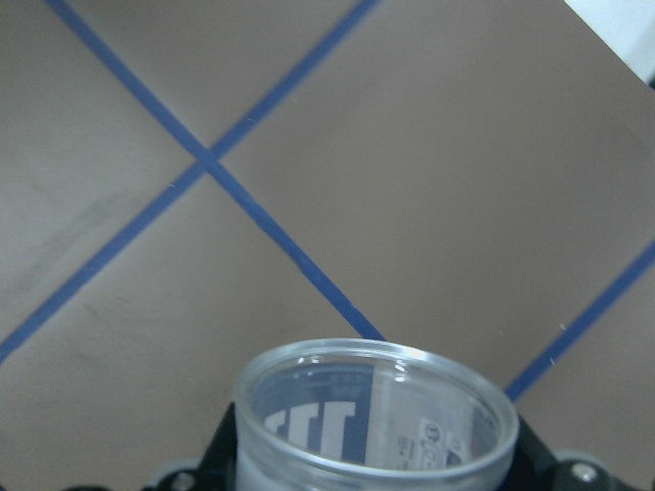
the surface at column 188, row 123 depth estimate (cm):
30.2
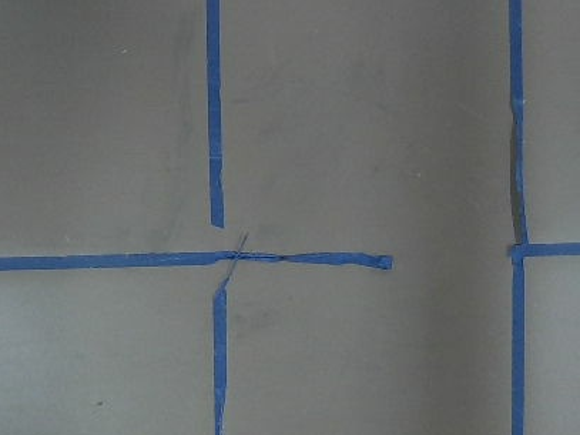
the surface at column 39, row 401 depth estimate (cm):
48.2
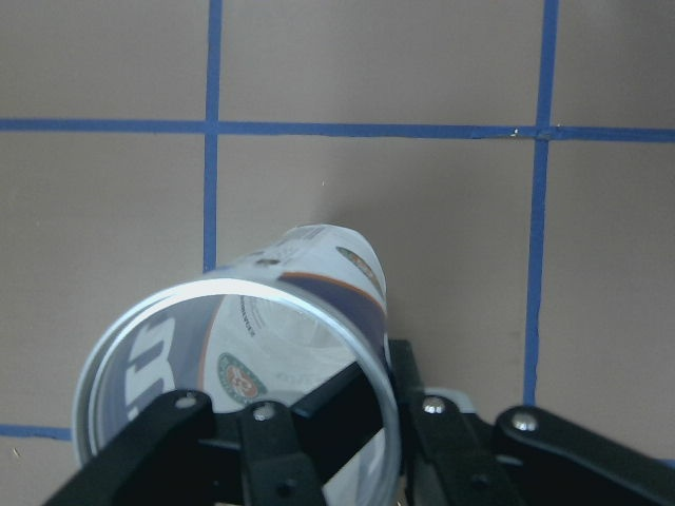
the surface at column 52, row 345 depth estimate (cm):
37.8
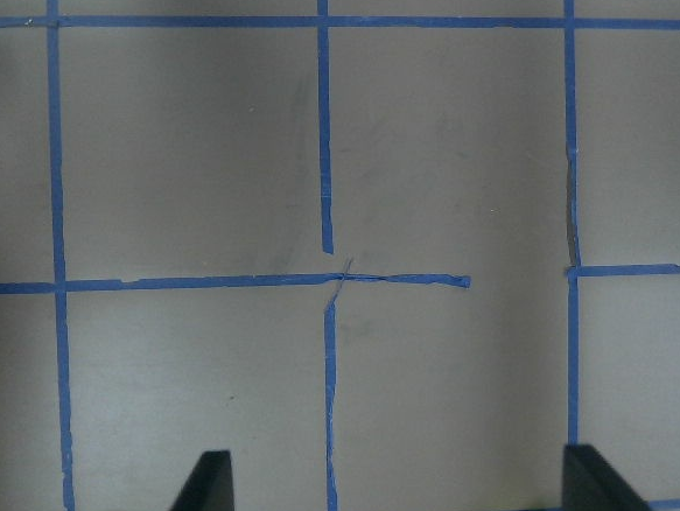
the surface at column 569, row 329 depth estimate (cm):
51.9
